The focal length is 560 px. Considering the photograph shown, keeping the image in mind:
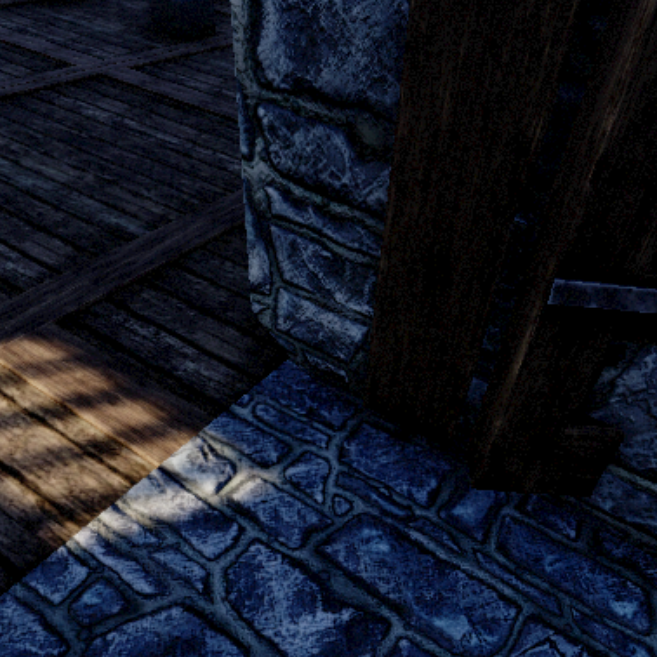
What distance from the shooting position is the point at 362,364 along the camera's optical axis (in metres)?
2.25

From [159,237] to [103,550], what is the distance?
6.88 feet

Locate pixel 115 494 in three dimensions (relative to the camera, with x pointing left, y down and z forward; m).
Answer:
(0.78, 0.62, 2.05)

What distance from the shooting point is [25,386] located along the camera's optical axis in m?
2.48

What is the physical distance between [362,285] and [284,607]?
1.13m

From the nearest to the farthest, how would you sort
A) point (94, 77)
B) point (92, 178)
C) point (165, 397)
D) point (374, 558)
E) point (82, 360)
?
point (374, 558)
point (165, 397)
point (82, 360)
point (92, 178)
point (94, 77)

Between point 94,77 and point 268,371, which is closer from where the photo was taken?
point 268,371

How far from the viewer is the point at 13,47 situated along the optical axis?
21.3 feet

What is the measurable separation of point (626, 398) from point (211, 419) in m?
1.57

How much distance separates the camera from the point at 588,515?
6.36 ft

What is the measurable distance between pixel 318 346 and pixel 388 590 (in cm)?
102

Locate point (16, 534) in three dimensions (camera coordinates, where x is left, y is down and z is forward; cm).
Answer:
(107, 72, 191)

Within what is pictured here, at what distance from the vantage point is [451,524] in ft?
6.37

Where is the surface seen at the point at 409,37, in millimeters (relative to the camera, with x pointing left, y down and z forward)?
(-214, -738, 1526)

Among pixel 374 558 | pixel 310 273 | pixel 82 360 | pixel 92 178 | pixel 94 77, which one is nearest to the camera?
pixel 374 558

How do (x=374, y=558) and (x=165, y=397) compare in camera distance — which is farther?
(x=165, y=397)

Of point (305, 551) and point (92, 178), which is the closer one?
point (305, 551)

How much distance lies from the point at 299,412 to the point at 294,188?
91cm

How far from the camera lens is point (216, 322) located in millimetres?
2901

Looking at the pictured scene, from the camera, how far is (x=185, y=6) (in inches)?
278

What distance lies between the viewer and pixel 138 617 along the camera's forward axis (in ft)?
5.40

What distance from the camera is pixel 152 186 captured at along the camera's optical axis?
4.08 m

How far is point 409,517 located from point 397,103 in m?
1.36
